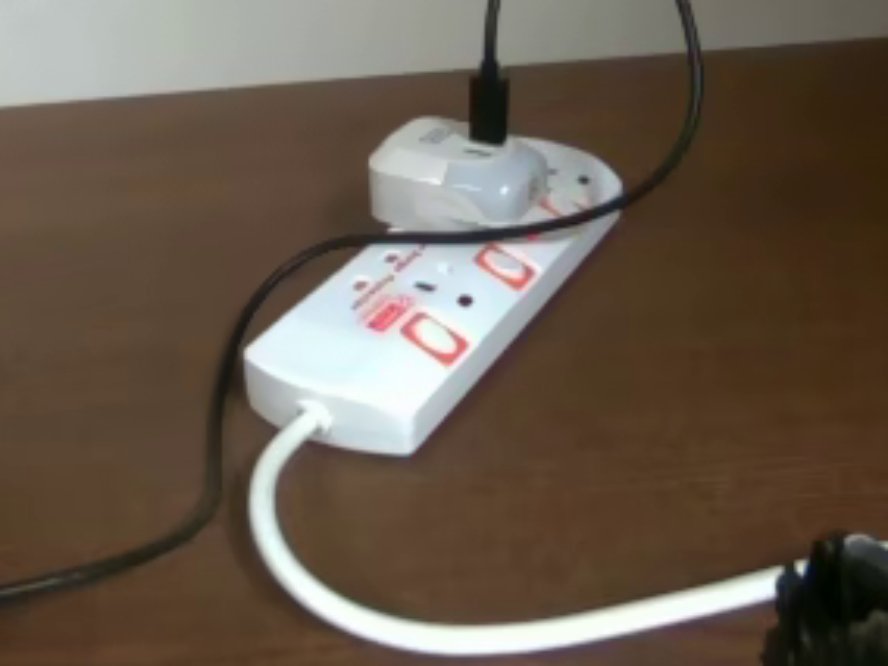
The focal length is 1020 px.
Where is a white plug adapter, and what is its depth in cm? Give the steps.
Location: (448, 182)
Edges: (370, 173), (545, 173)
Size in the image = 545 - 370 = 175 px
Actual size ~ 6.9 cm
Distance from the camera = focal length * actual size / size in the image = 1020 * 6.9 / 175 = 40.2 cm
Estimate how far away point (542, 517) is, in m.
0.318
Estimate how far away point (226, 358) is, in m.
0.392
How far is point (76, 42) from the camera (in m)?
0.598
